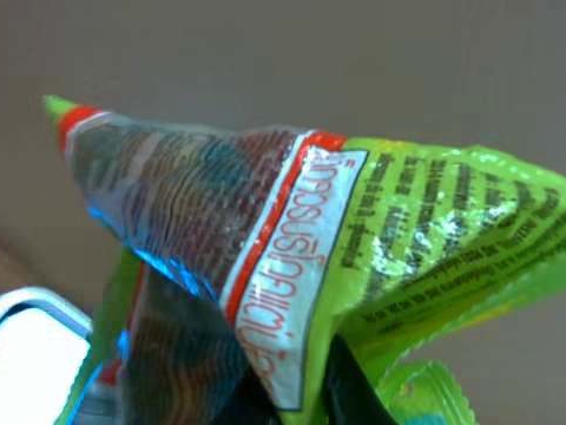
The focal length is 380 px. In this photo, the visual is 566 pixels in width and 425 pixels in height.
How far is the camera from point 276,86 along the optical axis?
0.230 metres

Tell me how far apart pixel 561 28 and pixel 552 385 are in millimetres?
335

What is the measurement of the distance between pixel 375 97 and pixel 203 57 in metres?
0.104

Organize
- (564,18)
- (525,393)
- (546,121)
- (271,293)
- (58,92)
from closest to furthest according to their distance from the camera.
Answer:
(271,293), (564,18), (546,121), (58,92), (525,393)

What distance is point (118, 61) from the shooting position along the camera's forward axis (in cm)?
23.6

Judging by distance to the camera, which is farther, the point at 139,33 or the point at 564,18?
the point at 139,33

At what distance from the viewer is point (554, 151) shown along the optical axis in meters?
0.226

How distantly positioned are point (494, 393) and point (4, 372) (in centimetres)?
41.4

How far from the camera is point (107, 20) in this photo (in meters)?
0.223

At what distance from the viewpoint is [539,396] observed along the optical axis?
36.9 centimetres

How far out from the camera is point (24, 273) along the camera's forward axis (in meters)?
0.341

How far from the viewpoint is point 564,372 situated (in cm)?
34.3

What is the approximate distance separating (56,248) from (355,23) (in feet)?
0.974

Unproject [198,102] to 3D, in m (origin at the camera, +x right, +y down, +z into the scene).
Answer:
(-0.052, -0.069, 0.243)

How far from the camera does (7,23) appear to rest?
232 mm

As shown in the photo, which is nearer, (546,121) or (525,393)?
(546,121)

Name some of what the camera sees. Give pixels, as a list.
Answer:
- crinkled green plastic snack packet (406,224)

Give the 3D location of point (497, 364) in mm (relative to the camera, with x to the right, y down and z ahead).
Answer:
(202, 143, 347)
